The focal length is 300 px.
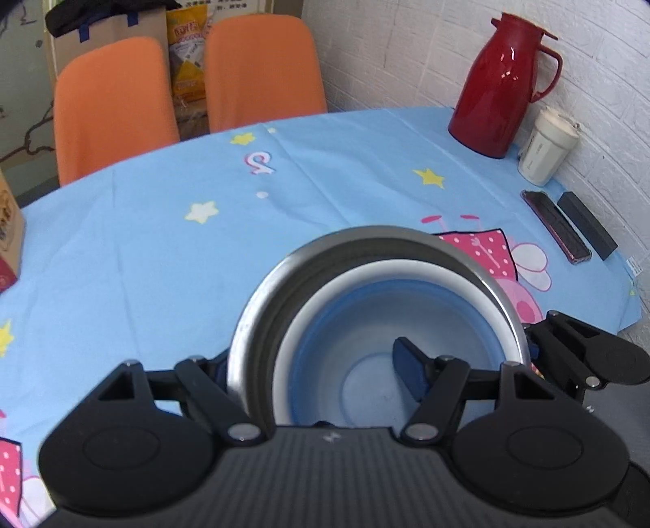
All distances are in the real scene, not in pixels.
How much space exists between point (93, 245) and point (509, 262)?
0.490m

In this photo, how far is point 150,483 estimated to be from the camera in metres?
0.038

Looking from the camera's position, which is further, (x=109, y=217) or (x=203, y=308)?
(x=109, y=217)

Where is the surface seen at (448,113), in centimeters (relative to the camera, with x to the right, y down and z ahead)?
(26.2, -36.4, 60.3)

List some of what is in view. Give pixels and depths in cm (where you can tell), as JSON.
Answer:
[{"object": "red jug", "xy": [500, 89], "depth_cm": 40.9}, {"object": "desk", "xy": [366, 134], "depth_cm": 46.1}, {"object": "steel bowl", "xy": [260, 309]}, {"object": "blue cartoon cloth", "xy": [163, 244], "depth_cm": 27.3}, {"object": "white wall", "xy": [406, 49], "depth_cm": 65.5}, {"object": "blue bowl", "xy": [366, 333]}]

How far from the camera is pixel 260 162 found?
37.4cm

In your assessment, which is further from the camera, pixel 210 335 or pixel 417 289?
pixel 210 335

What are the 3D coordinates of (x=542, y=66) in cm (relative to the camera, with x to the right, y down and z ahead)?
(40.6, -40.2, 38.5)

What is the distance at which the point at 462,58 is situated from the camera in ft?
1.763

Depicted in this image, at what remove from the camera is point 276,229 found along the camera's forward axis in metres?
0.306

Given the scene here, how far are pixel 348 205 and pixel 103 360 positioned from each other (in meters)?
0.300

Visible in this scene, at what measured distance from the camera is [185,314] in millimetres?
234

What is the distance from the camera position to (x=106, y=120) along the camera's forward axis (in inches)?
21.30

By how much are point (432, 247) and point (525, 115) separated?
0.571 m

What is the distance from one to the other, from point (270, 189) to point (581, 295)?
1.447ft

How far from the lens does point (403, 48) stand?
0.663 meters

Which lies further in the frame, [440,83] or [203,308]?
[440,83]

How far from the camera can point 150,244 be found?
0.888 feet
